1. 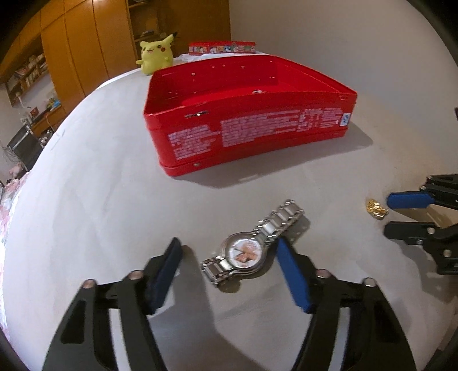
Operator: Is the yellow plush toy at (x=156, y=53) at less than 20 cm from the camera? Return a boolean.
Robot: False
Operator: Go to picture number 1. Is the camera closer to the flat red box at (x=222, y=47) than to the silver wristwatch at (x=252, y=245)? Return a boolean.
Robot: False
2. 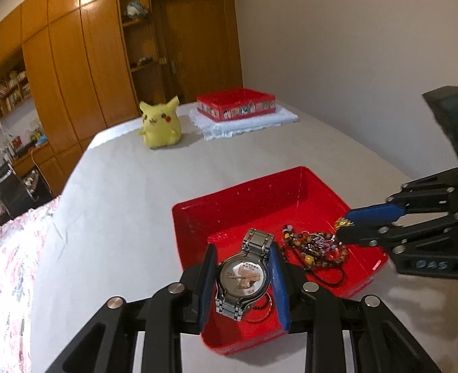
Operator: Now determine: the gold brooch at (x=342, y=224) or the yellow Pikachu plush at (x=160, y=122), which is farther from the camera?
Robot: The yellow Pikachu plush, it's more distant.
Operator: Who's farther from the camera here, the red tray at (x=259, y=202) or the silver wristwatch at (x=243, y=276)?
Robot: Looks like the red tray.
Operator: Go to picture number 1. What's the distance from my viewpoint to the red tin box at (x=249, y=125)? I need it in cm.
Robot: Roughly 14.7 cm from the viewpoint.
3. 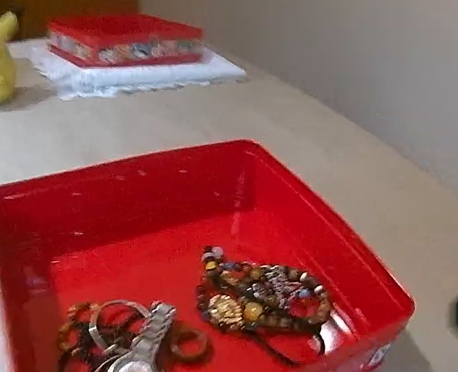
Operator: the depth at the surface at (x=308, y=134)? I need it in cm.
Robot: That's 62.0 cm.
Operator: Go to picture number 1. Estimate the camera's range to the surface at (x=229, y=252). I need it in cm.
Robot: 11.2 cm or so.
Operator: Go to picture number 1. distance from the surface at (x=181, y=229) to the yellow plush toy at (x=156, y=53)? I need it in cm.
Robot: roughly 64.5 cm
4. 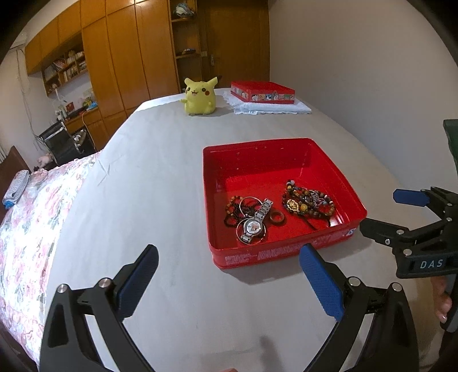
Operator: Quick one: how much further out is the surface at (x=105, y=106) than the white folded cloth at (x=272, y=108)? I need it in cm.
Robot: Estimated 96.7 cm.
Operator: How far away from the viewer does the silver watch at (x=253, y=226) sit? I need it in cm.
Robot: Looks like 28.0 cm.
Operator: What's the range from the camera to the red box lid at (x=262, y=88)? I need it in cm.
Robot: 67.6 cm, roughly.
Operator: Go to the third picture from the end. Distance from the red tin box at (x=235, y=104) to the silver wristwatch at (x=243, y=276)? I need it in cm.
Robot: Approximately 65.8 cm.
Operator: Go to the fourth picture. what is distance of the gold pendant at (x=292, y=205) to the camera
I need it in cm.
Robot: 31.2 cm from the camera.
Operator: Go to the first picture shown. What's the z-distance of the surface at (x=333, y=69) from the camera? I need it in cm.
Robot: Somewhere near 81.2 cm.
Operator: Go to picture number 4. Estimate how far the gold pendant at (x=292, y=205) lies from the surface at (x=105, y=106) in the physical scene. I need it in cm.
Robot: Somewhere around 242.0 cm.
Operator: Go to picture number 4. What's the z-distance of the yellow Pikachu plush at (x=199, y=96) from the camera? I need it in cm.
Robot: Around 57.4 cm.
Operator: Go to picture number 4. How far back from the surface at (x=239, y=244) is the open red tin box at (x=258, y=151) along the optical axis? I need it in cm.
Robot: About 10.3 cm further away.
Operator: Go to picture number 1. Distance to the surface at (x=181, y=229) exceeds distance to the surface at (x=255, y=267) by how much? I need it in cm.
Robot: The surface at (x=181, y=229) is farther by 2.3 cm.
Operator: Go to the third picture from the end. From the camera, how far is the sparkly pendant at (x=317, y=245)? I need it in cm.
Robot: About 29.2 cm from the camera.
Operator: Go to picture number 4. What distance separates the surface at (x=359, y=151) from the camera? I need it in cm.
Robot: About 46.2 cm from the camera.
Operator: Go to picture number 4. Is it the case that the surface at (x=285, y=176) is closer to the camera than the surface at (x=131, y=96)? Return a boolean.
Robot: True
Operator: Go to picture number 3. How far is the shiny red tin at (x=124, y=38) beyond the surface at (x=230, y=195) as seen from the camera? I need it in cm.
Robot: Just about 27.2 cm.
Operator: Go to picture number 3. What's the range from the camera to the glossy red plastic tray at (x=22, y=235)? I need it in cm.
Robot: Roughly 32.0 cm from the viewpoint.
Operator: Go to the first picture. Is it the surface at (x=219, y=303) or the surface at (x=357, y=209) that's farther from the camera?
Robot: The surface at (x=357, y=209) is the more distant one.
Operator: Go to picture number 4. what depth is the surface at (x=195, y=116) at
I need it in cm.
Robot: The depth is 64.9 cm.
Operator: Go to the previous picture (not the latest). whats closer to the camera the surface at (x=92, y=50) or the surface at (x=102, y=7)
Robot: The surface at (x=92, y=50).
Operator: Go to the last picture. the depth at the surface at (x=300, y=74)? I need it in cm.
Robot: 148.6 cm from the camera.
